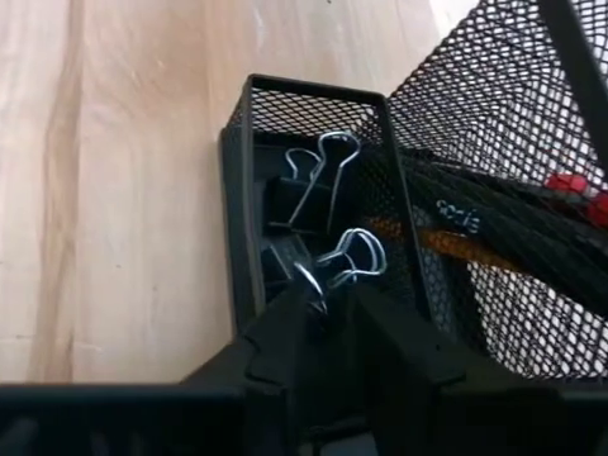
Query: Camera-to-point at (x=96, y=191) range (millimetres)? Leave out the unit.
Result: 131
Query: If you measured from the camera, would the point at (x=279, y=283) or the point at (x=584, y=430) be closer?
Result: point at (x=584, y=430)
Query: What depth does the camera see the point at (x=15, y=52) at (millimetres)? Leave out the unit.
Result: 134
